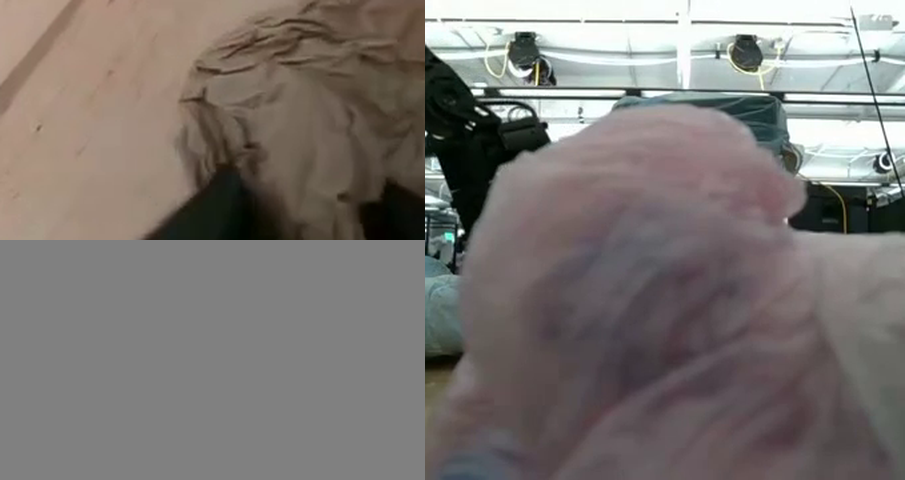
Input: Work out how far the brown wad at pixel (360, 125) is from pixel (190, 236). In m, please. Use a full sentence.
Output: The distance separating the brown wad at pixel (360, 125) and pixel (190, 236) is roughly 0.039 m.
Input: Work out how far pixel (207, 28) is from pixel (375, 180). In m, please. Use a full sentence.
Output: The distance separating pixel (207, 28) and pixel (375, 180) is roughly 0.046 m.
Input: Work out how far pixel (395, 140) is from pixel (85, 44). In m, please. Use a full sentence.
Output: The distance separating pixel (395, 140) and pixel (85, 44) is roughly 0.067 m.
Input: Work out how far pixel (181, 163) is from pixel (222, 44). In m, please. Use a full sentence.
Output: The distance separating pixel (181, 163) and pixel (222, 44) is roughly 0.026 m.
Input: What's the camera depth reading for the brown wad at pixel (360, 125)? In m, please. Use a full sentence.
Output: The estimated depth of the brown wad at pixel (360, 125) from the camera is 0.095 m.
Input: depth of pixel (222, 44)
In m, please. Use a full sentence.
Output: The depth at pixel (222, 44) is 0.105 m.
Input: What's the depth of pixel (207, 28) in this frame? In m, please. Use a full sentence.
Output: The camera sees pixel (207, 28) at a depth of 0.110 m.
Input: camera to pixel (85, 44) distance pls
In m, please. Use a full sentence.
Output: The distance from the camera to pixel (85, 44) comes out to 0.114 m.
